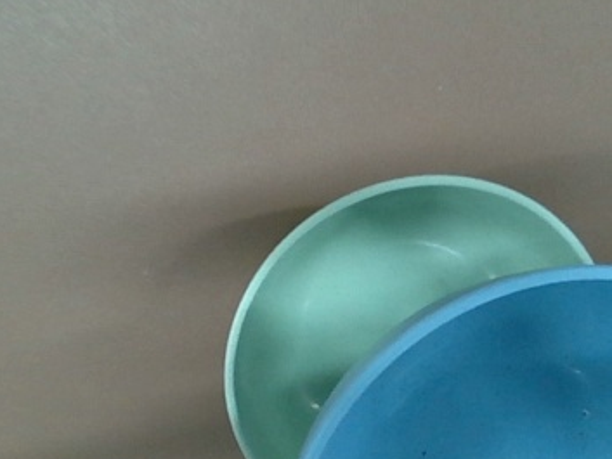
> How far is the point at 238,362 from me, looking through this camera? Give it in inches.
8.9 inches
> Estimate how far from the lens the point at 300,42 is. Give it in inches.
9.8 inches
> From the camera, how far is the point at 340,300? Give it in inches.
9.9 inches
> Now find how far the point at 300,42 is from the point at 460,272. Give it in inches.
4.0 inches
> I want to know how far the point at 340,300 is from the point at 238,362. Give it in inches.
1.9 inches
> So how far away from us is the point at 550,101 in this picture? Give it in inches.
10.3 inches
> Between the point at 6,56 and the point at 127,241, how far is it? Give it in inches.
3.0 inches
